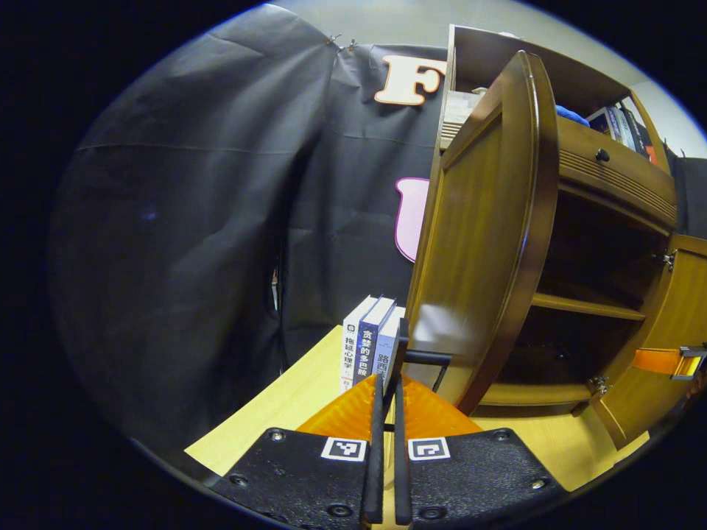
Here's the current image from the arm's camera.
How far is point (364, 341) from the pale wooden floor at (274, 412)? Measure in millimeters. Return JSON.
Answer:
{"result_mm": 288}
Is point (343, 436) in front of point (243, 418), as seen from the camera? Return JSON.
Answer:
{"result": true}
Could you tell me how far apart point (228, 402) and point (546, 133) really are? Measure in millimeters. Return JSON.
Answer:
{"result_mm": 857}
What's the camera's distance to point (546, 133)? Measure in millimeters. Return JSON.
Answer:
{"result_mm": 63}
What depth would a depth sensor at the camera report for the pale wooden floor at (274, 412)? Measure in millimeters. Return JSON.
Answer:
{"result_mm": 398}
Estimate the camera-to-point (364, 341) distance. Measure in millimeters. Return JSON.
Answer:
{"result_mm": 405}
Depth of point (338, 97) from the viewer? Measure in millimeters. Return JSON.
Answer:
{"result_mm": 613}
